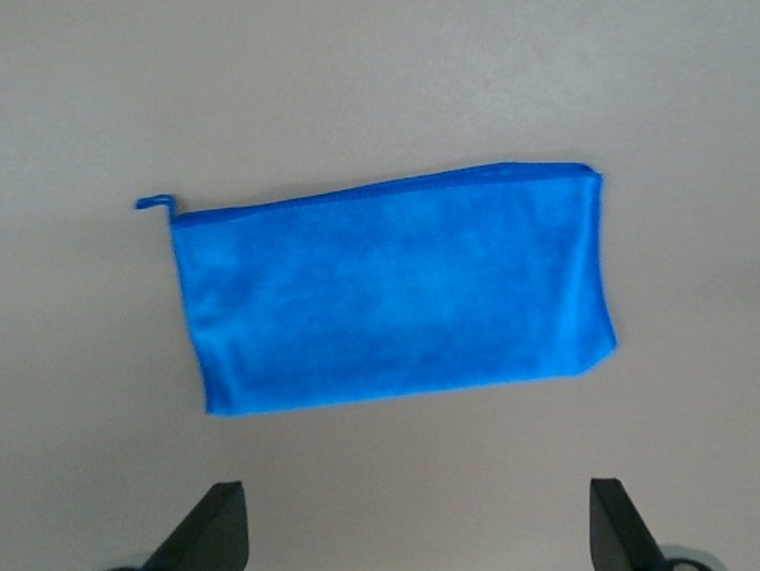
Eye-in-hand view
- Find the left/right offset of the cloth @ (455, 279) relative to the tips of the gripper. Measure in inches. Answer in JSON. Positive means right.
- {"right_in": 0.5}
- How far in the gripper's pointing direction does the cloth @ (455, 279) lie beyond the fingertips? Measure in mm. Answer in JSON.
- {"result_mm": 233}
